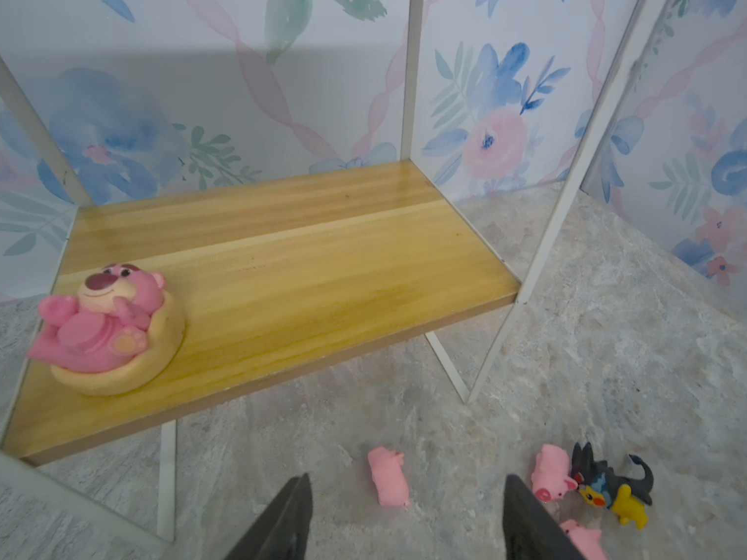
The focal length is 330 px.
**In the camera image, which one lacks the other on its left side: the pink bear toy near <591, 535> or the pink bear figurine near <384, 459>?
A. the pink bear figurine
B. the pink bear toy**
A. the pink bear figurine

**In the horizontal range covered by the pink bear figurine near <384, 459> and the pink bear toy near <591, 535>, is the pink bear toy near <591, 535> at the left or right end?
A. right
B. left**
A. right

